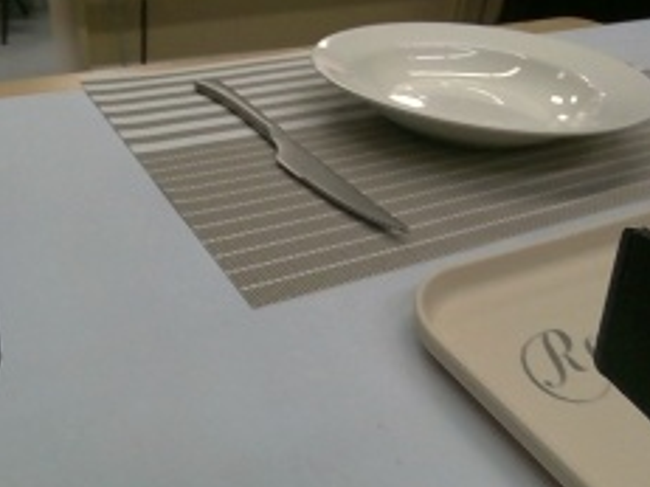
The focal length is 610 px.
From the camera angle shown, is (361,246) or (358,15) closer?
(361,246)

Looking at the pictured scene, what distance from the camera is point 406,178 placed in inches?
13.79

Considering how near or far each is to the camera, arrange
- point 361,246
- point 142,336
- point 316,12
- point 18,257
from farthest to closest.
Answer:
1. point 316,12
2. point 361,246
3. point 18,257
4. point 142,336

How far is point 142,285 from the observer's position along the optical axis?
0.806 ft

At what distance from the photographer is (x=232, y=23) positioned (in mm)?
1676

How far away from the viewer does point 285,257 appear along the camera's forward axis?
27.4cm

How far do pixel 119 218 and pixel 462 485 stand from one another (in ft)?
0.62

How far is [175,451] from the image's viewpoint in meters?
0.18

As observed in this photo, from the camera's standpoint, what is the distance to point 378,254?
28.3 cm

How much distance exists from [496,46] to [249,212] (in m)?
0.28

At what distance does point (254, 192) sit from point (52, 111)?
170 mm

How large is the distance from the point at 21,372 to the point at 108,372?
1.19 inches

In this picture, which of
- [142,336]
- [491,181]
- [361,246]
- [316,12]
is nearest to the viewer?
[142,336]

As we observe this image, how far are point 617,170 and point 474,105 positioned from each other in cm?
10.0

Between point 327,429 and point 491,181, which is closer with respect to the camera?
point 327,429

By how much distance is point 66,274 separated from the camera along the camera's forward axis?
24.5 centimetres

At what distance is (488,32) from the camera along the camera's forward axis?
49.8 centimetres

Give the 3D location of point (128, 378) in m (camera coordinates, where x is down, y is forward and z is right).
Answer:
(0.047, 0.204, -0.068)

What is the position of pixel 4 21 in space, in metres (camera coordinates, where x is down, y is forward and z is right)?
(-1.164, 2.956, -1.667)

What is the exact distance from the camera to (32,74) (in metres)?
2.45

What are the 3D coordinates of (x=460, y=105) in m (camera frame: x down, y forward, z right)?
(-0.094, 0.435, 0.090)

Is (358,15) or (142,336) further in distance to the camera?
(358,15)

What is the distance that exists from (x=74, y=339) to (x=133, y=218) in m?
0.09
